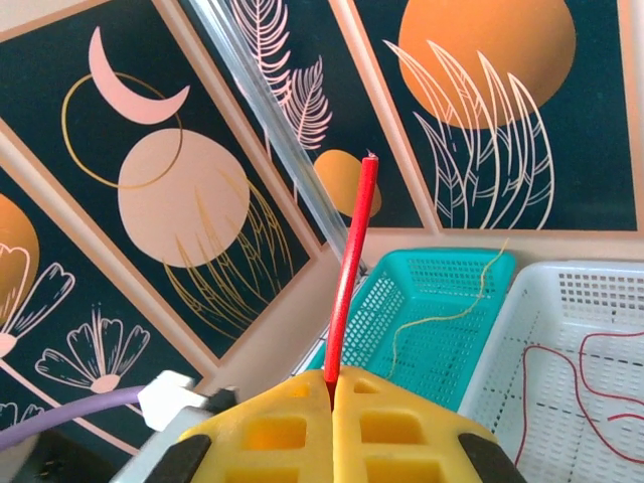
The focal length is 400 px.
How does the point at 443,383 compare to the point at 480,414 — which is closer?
the point at 480,414

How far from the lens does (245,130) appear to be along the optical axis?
0.803m

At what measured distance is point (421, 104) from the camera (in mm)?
629

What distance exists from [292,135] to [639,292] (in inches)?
25.87

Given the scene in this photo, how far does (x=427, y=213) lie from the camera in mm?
782

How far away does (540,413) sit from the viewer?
1.750 feet

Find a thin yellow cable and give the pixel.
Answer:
[444, 318]

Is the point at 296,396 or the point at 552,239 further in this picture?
the point at 552,239

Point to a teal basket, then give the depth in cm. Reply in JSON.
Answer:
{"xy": [403, 276], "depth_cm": 81.3}

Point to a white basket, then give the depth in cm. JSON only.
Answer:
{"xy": [605, 292], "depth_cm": 56.3}

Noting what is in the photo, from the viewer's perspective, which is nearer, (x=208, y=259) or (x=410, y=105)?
(x=410, y=105)

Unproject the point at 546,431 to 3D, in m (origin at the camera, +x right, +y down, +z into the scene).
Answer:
(0.294, 0.242, 0.513)

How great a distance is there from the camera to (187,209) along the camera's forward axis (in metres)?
0.732

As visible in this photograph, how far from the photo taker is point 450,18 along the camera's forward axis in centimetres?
51.9

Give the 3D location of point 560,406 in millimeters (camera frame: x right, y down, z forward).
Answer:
(321, 215, 528)

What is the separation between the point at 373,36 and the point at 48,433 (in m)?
0.615

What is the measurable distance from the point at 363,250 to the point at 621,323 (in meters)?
0.543

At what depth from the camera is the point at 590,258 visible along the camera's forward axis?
62.1cm

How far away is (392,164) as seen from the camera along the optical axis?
0.748m

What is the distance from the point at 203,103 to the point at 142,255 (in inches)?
11.90

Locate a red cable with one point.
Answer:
(350, 272)
